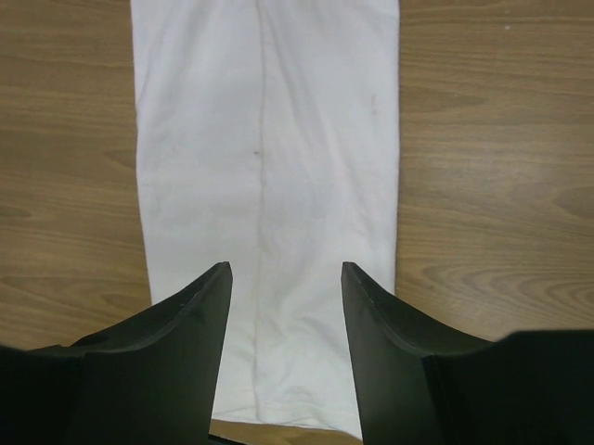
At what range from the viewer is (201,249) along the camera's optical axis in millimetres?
317

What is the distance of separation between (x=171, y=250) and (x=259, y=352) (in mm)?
118

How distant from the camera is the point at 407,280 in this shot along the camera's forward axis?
0.29 m

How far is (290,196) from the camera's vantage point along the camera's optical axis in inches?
11.65

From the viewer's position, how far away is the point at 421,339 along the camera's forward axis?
7.3 centimetres

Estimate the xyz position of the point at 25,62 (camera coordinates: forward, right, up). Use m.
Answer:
(0.343, -0.261, 0.154)

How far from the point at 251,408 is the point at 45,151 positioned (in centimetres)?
31.0

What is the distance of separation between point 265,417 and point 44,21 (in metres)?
0.41

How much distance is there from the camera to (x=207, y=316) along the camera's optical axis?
4.45 inches

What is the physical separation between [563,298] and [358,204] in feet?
0.55

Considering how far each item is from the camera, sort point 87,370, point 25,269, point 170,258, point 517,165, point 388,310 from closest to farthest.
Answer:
point 87,370
point 388,310
point 517,165
point 170,258
point 25,269

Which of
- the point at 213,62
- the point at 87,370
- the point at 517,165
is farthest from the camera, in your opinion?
the point at 213,62

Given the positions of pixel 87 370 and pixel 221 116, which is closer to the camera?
pixel 87 370

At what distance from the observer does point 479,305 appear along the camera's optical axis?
0.925ft

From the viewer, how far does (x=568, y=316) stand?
0.884 feet

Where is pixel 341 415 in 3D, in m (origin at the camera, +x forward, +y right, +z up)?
(0.295, 0.034, -0.156)

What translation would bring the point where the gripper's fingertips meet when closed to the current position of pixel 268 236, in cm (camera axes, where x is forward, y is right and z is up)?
(15.4, -2.0, 0.9)

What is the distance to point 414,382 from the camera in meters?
0.06

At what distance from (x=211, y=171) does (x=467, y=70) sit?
0.708 feet

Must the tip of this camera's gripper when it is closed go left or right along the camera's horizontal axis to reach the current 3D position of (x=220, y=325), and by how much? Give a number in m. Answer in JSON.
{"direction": "left", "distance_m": 0.022}

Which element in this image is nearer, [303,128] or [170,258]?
[303,128]

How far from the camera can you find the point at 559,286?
26.9cm

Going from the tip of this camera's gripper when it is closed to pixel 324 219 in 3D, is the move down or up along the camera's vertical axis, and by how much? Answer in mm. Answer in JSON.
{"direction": "up", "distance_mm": 24}

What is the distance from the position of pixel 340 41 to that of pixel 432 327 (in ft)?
0.84

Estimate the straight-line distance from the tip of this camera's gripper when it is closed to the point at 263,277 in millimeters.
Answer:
160

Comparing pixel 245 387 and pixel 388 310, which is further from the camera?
pixel 245 387

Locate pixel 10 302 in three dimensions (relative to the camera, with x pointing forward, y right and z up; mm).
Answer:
(369, -296, -80)
